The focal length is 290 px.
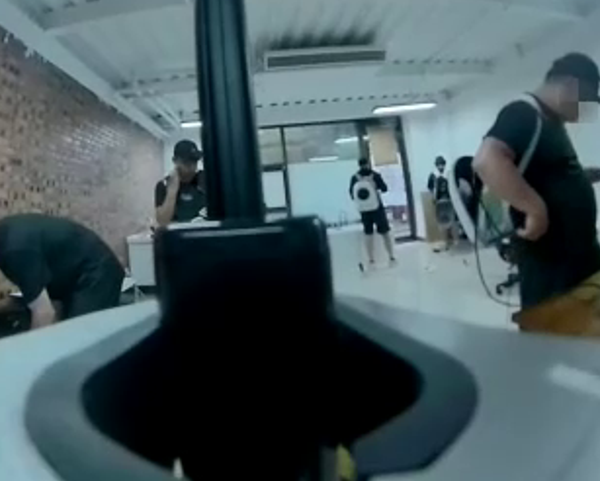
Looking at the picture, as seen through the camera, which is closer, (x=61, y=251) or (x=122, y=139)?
(x=61, y=251)

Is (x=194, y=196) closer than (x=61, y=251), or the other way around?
(x=61, y=251)

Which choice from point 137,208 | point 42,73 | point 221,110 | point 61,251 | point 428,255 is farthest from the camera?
point 428,255

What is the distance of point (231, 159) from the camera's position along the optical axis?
0.292 ft

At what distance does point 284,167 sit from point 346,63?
6.037 ft

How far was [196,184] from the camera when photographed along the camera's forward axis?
1570mm

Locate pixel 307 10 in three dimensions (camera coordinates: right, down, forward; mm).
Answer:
(151, -1818, 1927)

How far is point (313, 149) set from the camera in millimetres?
4055

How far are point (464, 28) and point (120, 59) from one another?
3.557 m

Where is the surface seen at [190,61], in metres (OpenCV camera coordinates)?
(-1.041, -1.743, 2.382)

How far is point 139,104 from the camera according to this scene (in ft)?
9.501

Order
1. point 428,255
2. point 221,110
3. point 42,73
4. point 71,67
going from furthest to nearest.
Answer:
point 428,255 > point 71,67 > point 42,73 > point 221,110

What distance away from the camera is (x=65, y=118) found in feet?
5.455

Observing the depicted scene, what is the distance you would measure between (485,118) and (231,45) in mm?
4526

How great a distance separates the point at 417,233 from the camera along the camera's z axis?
4.600 meters

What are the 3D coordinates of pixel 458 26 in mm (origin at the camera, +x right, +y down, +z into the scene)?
(1762, -2028, 2431)

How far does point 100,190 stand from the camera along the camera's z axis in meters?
2.322

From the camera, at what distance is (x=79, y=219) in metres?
1.994

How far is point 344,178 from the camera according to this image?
4168mm

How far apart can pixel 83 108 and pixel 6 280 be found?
157.5cm

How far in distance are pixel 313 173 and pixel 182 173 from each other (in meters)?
2.801

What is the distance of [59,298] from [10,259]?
0.242m

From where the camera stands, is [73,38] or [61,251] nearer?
[61,251]
